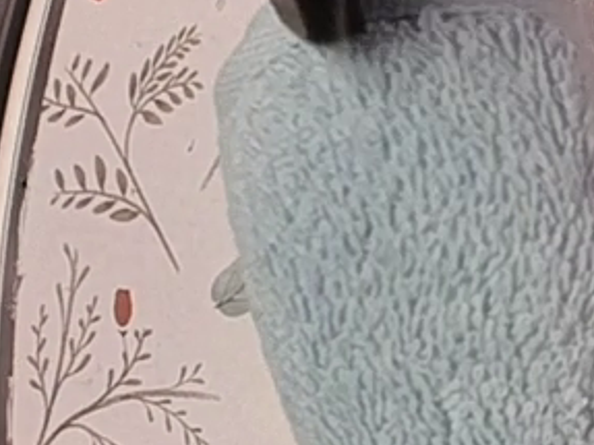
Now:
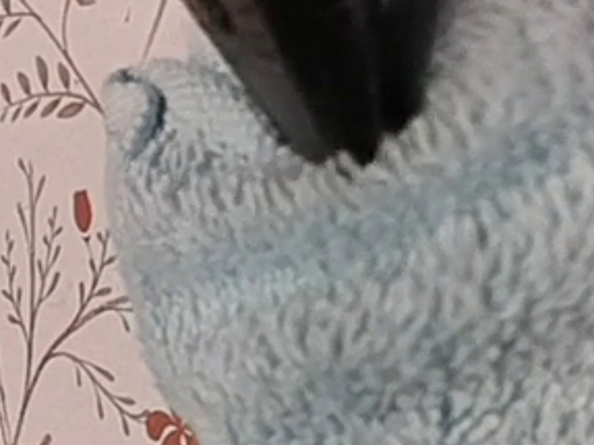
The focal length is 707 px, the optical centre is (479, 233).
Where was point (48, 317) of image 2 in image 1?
[72, 391]
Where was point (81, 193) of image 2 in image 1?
[124, 291]
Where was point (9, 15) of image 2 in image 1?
[72, 107]
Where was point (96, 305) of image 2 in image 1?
[123, 392]
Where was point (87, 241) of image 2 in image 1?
[124, 335]
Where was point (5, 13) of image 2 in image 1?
[68, 104]
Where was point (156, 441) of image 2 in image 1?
out of view
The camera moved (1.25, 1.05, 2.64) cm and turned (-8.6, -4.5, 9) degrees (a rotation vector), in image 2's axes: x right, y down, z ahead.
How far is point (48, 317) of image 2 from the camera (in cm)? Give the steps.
Match in image 1: (72, 391)
Lens distortion: too large to triangulate
Depth by eye ≈ 13.0 cm
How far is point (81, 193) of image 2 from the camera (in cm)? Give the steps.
Match in image 1: (124, 291)
Lens distortion: too large to triangulate
Depth by eye ≈ 12.7 cm
